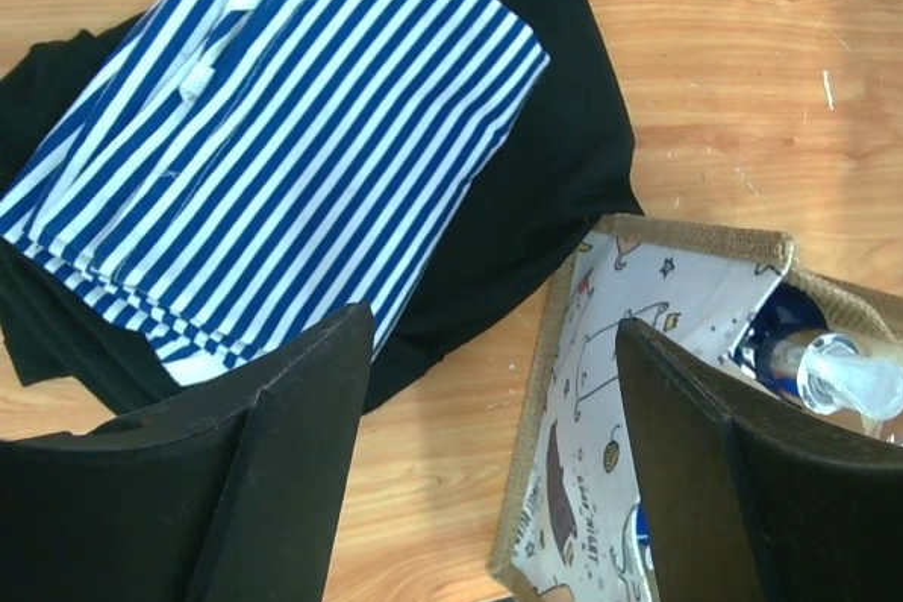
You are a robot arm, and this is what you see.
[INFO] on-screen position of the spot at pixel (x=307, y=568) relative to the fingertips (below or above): Below
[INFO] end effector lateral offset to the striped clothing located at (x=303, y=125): Left: 83mm
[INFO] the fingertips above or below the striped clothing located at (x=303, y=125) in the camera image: Below
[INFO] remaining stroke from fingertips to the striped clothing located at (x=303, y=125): 120mm
